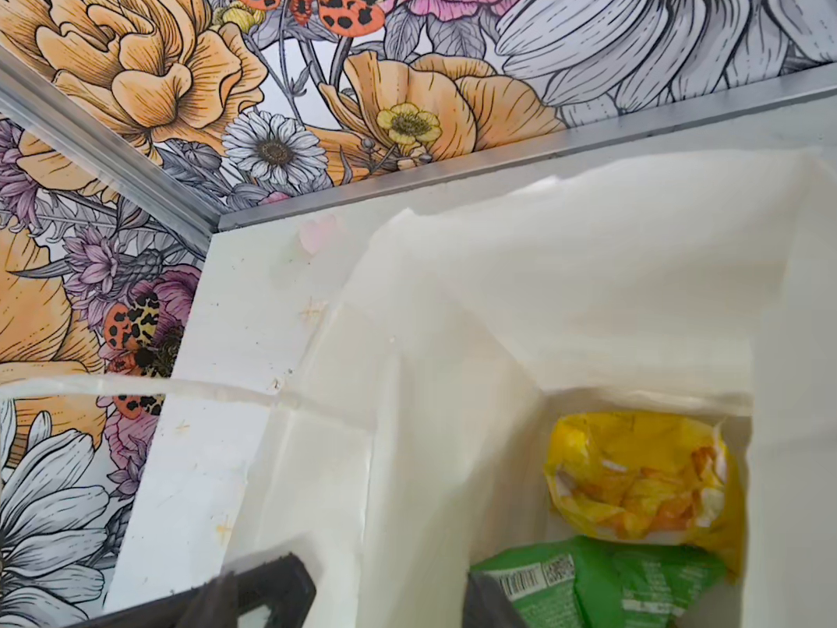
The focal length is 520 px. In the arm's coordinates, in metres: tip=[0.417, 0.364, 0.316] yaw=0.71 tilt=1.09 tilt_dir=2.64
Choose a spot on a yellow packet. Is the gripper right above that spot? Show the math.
Yellow packet: at (633, 474)
Going straight down, the gripper lands at: (596, 613)
Gap right in the image: about 0.032 m
Gap up in the image: about 0.059 m
Image right, in the arm's axes = (cos(yaw), sin(yaw)) = (cos(0.71), sin(0.71)) = (0.758, 0.652)
Image up, in the arm's axes = (-sin(yaw), cos(yaw)) = (-0.652, 0.758)
Move = gap right * image right + gap up * image up = 0.032 * (0.758, 0.652) + 0.059 * (-0.652, 0.758) = (-0.014, 0.066) m
New position = tip + move = (0.417, 0.364) + (-0.014, 0.066) = (0.403, 0.430) m
Distance to move = sqrt((-0.014)^2 + 0.066^2) = 0.067 m
Lined up (within 0.02 m)? 0.067 >= 0.02, so no
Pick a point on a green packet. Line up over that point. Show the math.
Green packet: at (619, 620)
Going straight down, the gripper lands at: (596, 613)
Gap right in the image: about 0.009 m
Gap up in the image: about -0.003 m
Image right, in the arm's axes = (cos(yaw), sin(yaw)) = (cos(0.71), sin(0.71)) = (0.758, 0.652)
Image up, in the arm's axes = (-sin(yaw), cos(yaw)) = (-0.652, 0.758)
Move = gap right * image right + gap up * image up = 0.009 * (0.758, 0.652) + (-0.003) * (-0.652, 0.758) = (0.009, 0.004) m
New position = tip + move = (0.417, 0.364) + (0.009, 0.004) = (0.426, 0.368) m
Distance to move = sqrt(0.009^2 + 0.004^2) = 0.010 m
Already lined up (within 0.02 m)? 0.010 < 0.02, so yes
